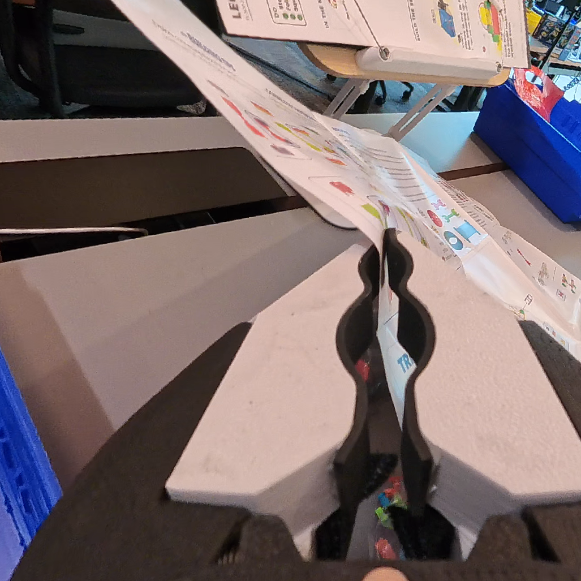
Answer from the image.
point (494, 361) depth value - 7.9 centimetres
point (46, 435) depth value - 30.5 centimetres
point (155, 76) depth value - 148.6 centimetres
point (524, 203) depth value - 65.1 centimetres
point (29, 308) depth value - 35.9 centimetres
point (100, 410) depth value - 32.0 centimetres
